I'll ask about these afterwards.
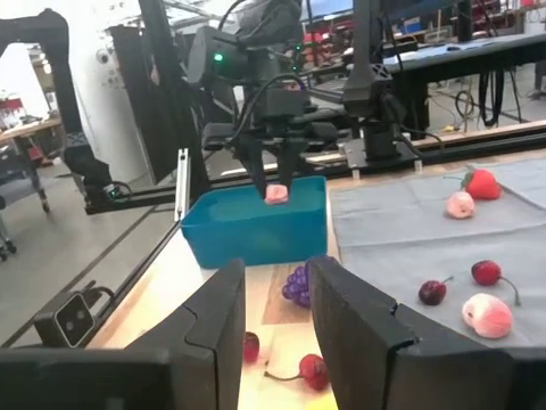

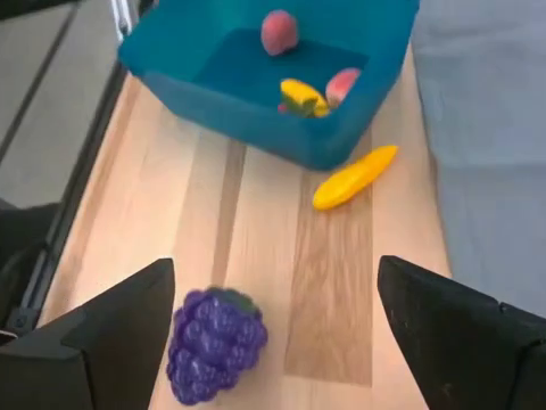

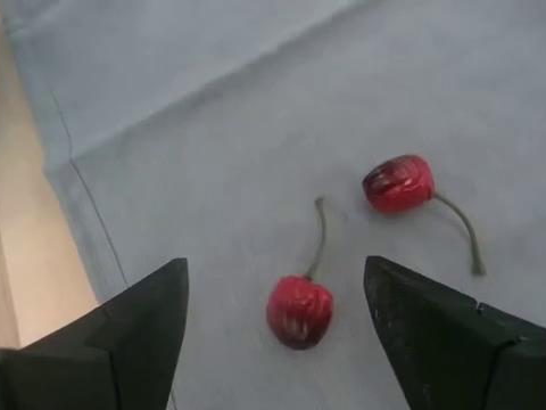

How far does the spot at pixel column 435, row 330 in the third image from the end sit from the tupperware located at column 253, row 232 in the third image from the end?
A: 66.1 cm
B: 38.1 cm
B
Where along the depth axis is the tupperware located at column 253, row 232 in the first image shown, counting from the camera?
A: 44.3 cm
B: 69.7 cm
A
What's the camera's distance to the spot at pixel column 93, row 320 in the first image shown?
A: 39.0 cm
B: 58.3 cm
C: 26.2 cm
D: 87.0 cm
A
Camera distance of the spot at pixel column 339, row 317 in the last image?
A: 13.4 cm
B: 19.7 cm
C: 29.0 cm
A
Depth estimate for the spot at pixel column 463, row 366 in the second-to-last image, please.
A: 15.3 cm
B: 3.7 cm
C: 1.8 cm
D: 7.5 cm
D
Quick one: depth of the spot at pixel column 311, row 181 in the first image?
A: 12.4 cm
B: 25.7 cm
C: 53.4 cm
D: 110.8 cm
C
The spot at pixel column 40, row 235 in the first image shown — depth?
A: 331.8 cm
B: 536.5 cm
A
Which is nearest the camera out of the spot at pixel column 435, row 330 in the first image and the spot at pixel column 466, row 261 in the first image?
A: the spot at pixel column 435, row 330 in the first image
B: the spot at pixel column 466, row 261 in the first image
A
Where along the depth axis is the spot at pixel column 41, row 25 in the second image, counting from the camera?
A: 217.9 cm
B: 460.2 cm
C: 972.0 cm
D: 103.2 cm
A
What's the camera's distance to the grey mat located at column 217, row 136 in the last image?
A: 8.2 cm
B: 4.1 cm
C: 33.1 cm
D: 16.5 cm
D
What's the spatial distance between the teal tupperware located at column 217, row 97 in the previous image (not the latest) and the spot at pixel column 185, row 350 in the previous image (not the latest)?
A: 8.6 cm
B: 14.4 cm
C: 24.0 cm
B
